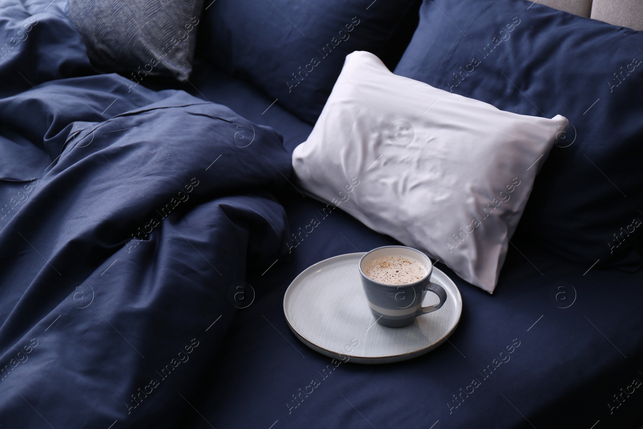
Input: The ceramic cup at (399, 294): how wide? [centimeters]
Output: 9.4 centimeters
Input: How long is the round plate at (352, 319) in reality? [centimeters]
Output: 21.9 centimeters
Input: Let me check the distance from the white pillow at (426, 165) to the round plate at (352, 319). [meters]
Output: 0.245 meters
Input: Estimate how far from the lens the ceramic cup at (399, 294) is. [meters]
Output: 0.792 meters
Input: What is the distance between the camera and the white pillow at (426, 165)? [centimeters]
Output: 94.6 centimeters
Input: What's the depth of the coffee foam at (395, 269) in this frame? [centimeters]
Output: 83.0 centimeters
